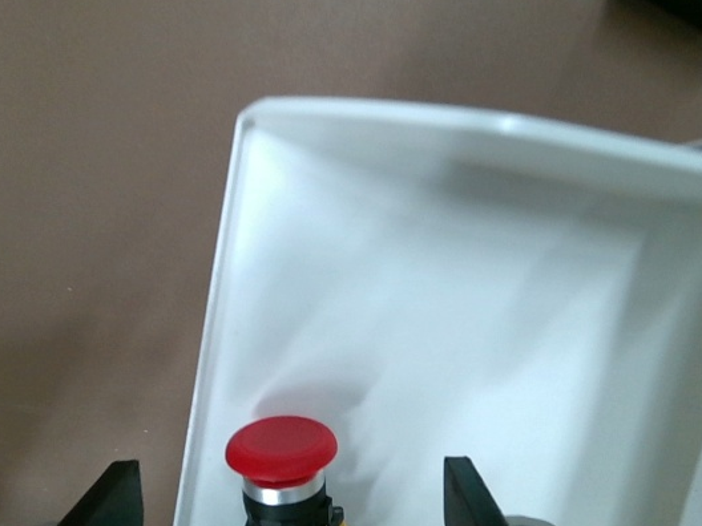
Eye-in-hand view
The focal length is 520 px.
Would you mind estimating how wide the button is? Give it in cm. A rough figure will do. 3
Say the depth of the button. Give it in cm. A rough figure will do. 18
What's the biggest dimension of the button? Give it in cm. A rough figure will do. 4
